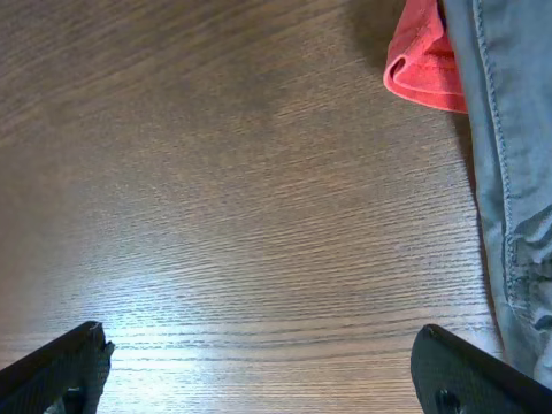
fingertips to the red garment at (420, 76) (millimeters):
116
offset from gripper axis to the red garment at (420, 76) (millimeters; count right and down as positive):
(62, -57)
